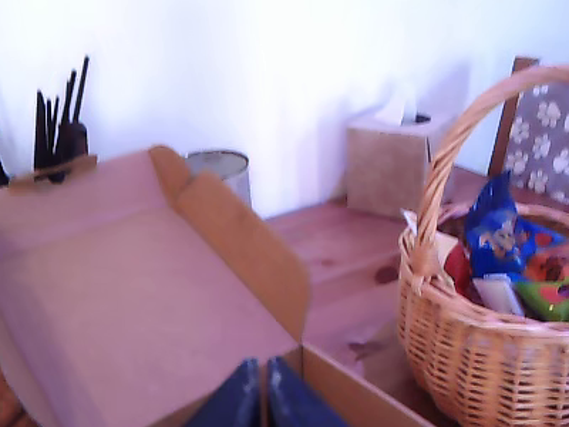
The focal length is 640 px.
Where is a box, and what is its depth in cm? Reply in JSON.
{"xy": [390, 155], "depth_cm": 81.8}
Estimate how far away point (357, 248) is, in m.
0.782
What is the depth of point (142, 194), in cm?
59.9
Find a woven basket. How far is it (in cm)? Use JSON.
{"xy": [558, 393], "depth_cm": 41.5}
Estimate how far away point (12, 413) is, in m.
0.532
